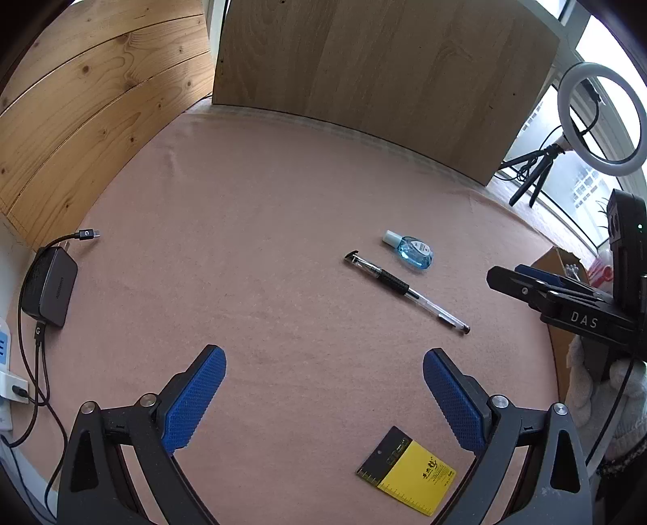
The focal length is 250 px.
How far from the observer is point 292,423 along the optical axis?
15.1 cm

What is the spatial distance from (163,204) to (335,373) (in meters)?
0.229

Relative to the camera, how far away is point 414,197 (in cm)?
30.5

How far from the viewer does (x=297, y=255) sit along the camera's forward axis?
0.218 meters

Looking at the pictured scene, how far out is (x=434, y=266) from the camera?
0.831 feet

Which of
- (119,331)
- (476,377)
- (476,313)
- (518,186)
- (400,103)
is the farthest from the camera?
(518,186)

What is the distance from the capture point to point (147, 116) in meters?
0.227

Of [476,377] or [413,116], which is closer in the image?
[476,377]

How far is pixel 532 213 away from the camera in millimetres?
448

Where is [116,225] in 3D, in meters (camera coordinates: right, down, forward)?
(-0.212, -0.051, 0.182)

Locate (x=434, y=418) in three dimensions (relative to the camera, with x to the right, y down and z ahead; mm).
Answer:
(95, 123, 173)

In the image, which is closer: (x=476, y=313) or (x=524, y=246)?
(x=476, y=313)

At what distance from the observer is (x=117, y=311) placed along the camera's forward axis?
5.91 inches

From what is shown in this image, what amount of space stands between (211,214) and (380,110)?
312mm

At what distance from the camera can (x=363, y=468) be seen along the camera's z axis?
0.141m

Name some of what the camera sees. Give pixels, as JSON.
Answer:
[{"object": "black charger", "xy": [51, 287]}]

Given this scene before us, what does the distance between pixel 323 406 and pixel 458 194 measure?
1.190ft

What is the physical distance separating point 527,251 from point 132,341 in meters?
0.558
